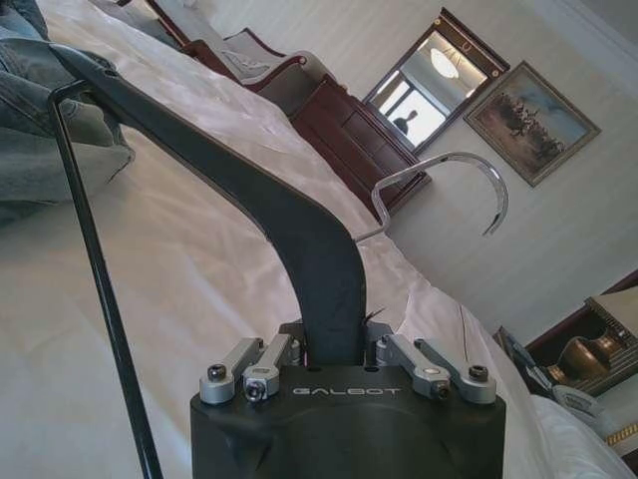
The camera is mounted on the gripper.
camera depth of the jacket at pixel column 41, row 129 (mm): 385
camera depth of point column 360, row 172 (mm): 3119
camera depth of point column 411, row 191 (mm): 3043
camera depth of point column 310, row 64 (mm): 2984
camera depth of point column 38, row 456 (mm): 253
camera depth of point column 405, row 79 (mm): 3374
